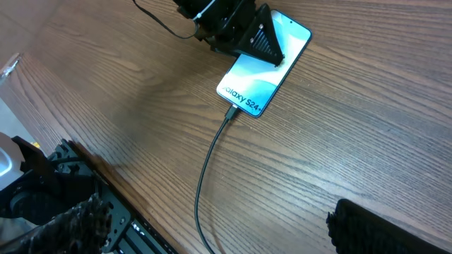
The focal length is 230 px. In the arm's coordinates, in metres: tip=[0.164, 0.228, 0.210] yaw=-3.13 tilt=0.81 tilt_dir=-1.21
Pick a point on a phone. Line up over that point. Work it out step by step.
Phone: pixel (253, 80)
Where the gripper would land: (283, 205)
Gap right in the picture ≈ -0.030 m
Gap up in the picture ≈ 0.177 m
Picture right, in the arm's axes = (cos(yaw), sin(yaw)) = (cos(-3.13), sin(-3.13)) = (-1.000, -0.012)
Picture up, in the arm's axes = (-sin(yaw), cos(yaw)) = (0.012, -1.000)
Move = gap right * picture right + gap up * picture up = -0.030 * (-1.000, -0.012) + 0.177 * (0.012, -1.000) = (0.032, -0.177) m
New position = tip + move = (0.164, 0.228) + (0.032, -0.177) = (0.196, 0.051) m
Length of the move = sqrt(0.032^2 + (-0.177)^2) = 0.180 m
Lined up before moving (within 0.02 m)? 0.180 >= 0.02, so no
